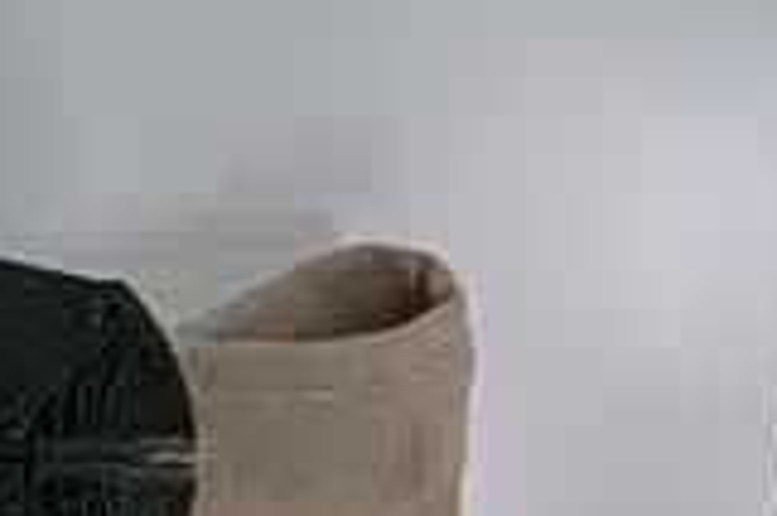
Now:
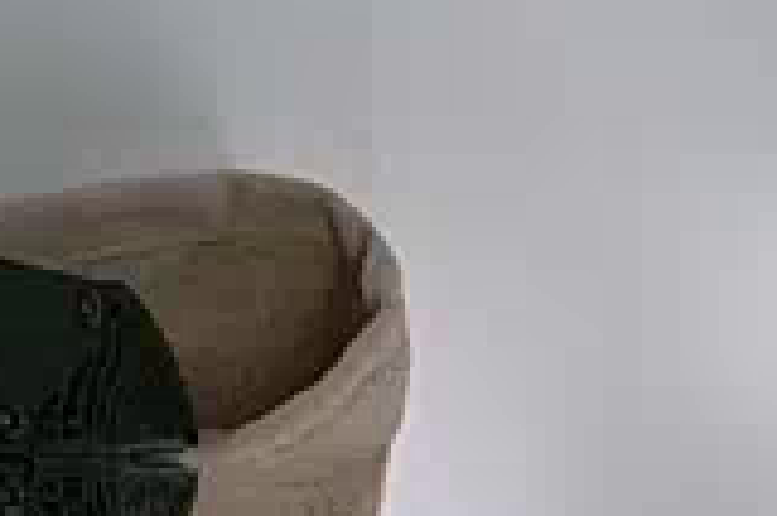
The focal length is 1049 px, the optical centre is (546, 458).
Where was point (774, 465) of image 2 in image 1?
[745, 356]
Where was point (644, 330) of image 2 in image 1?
[618, 238]
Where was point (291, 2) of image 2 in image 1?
out of view
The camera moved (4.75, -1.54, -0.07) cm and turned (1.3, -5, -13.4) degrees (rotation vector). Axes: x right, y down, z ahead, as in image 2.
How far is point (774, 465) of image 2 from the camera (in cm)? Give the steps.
Match in image 1: (745, 356)
Lens distortion: small
Without the rotation = (745, 356) rotated by (-1.3, 5, 13.4) degrees = (856, 438)
Disparity in x = 856 - 774 = 82 px
Pixels from centre = 856 - 546 = 310 px
Depth = (focal length · move right - pixels from centre · move ahead) / disparity = (1049 · 4.75 - 310 · (-0.07)) / 82 = (4982.75 - (-21.7)) / 82 = 5004.45 / 82 = 61.0 cm
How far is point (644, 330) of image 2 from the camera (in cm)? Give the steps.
Match in image 1: (618, 238)
Lens distortion: small
Without the rotation = (618, 238) rotated by (-1.3, 5, 13.4) degrees = (756, 294)
Disparity in x = 756 - 644 = 112 px
Pixels from centre = 756 - 546 = 210 px
Depth = (focal length · move right - pixels from centre · move ahead) / disparity = (1049 · 4.75 - 210 · (-0.07)) / 112 = (4982.75 - (-14.7)) / 112 = 4997.45 / 112 = 44.6 cm
